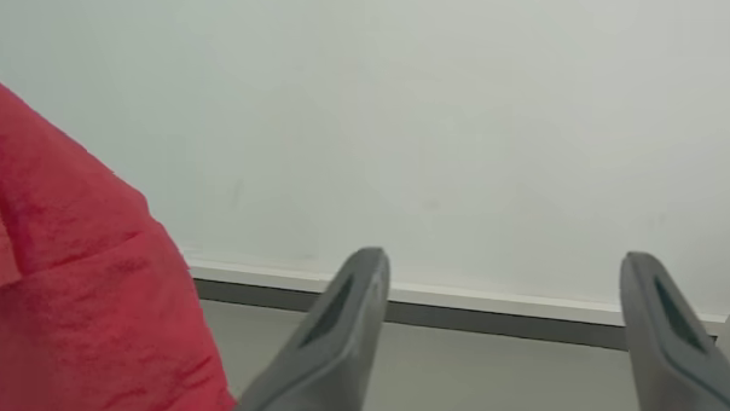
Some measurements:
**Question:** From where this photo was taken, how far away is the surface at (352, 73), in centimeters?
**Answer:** 72.1cm

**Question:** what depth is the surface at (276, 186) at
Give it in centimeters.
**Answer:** 84.4cm

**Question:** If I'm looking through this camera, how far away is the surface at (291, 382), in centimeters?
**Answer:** 8.2cm

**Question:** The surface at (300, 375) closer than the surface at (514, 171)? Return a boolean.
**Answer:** true

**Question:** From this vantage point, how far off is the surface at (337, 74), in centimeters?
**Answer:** 73.0cm

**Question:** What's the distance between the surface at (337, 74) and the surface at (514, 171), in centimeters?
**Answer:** 23.7cm

